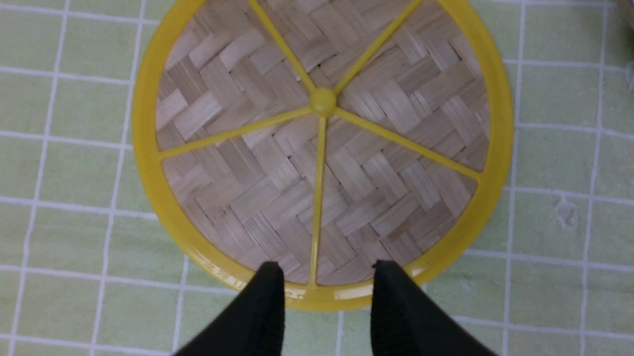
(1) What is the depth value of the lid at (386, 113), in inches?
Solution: It's about 10.3 inches away.
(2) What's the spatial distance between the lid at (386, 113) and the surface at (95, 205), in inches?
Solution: Approximately 7.0 inches.
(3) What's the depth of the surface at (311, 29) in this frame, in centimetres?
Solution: Somewhere near 26.5 centimetres.
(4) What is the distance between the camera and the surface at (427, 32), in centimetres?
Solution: The camera is 26.4 centimetres from the surface at (427, 32).
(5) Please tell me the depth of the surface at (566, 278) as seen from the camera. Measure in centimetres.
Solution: Close to 25.5 centimetres.
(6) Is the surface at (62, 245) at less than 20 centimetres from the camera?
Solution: nope
